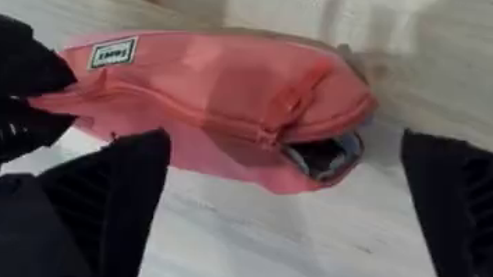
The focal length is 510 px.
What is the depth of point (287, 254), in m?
0.386
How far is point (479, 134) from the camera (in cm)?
32.2
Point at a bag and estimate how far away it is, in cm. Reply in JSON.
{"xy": [258, 99], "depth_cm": 27.5}
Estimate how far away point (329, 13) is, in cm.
32.8
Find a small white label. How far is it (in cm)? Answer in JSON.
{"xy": [113, 52], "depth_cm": 33.4}
